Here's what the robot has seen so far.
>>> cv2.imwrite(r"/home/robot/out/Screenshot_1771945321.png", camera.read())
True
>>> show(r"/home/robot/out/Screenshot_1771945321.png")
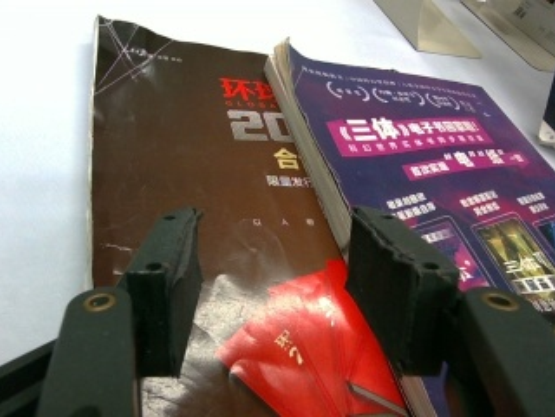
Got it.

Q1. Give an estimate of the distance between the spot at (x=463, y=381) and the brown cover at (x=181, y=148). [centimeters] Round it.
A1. 14 centimeters

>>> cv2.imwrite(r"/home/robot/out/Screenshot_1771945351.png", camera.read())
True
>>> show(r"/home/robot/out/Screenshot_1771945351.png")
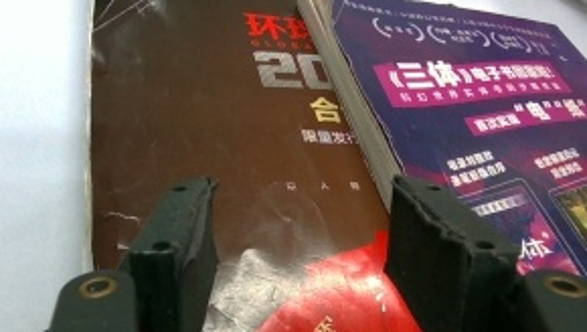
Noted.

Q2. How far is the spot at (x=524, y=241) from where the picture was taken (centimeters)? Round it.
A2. 16 centimeters

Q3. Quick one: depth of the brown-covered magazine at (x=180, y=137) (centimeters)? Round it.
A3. 15 centimeters

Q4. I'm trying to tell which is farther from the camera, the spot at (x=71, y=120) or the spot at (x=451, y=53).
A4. the spot at (x=451, y=53)

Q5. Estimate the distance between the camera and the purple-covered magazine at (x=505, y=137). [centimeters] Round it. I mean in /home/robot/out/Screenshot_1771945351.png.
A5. 19 centimeters

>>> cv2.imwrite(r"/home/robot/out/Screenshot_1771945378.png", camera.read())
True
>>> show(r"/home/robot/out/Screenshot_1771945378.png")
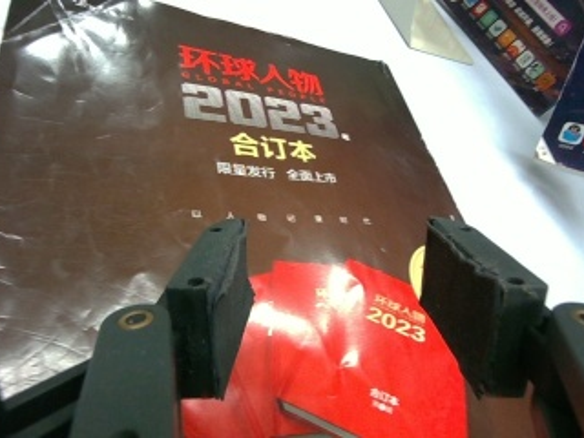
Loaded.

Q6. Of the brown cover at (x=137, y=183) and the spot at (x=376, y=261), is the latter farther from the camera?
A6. yes

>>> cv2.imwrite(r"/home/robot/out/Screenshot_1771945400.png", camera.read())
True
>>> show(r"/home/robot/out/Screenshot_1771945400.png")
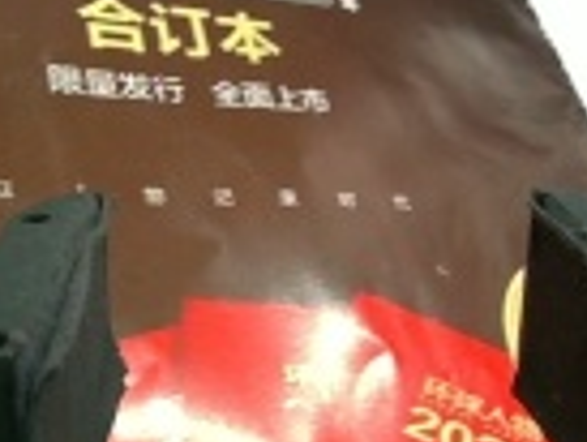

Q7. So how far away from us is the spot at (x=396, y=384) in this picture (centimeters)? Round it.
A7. 16 centimeters

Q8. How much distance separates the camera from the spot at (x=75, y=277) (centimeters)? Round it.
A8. 8 centimeters

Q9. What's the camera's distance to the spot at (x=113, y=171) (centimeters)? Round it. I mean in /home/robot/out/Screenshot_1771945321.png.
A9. 15 centimeters

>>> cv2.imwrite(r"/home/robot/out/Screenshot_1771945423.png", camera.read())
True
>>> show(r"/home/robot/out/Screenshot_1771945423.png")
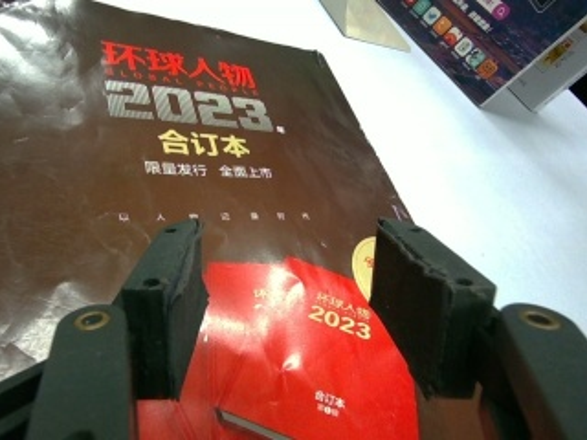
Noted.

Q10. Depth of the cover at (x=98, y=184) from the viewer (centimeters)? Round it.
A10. 14 centimeters

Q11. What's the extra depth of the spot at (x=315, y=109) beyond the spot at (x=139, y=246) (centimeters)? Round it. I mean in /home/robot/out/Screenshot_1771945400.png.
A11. 4 centimeters

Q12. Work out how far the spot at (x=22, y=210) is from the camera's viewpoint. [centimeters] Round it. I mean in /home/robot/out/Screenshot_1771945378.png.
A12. 12 centimeters

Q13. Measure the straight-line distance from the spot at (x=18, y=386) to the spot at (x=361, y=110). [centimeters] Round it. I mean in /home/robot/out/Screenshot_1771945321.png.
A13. 20 centimeters

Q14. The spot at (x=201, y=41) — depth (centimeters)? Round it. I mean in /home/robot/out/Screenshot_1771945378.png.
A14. 20 centimeters

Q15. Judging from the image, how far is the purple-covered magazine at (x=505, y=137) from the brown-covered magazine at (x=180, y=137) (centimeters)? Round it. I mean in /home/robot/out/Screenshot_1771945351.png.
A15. 13 centimeters

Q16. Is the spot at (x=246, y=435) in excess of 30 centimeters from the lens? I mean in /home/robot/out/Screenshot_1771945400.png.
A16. no

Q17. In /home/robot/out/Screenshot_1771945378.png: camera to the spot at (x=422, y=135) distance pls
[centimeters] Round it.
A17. 25 centimeters

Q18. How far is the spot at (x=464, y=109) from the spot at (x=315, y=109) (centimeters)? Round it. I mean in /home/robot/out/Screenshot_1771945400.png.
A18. 4 centimeters

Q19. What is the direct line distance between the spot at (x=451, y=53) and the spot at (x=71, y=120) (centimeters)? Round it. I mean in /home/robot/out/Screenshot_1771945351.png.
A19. 17 centimeters

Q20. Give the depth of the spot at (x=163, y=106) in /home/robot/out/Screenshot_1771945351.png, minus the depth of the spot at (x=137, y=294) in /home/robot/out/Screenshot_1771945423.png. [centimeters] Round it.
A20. 9 centimeters

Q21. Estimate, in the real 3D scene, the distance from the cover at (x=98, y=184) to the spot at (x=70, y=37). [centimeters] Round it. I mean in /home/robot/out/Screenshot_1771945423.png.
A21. 8 centimeters

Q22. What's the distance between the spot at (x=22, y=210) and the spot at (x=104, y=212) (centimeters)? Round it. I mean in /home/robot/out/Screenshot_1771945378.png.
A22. 2 centimeters

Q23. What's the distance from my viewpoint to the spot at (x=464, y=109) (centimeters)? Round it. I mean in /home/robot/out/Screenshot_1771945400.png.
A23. 21 centimeters

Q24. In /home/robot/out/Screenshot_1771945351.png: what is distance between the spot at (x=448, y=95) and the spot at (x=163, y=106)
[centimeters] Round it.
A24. 12 centimeters

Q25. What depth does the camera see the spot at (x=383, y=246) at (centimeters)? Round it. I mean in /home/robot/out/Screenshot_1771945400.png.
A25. 17 centimeters

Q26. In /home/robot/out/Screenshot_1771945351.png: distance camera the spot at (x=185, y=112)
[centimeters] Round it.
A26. 16 centimeters

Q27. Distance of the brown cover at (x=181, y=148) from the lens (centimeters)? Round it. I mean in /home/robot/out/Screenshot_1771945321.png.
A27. 17 centimeters

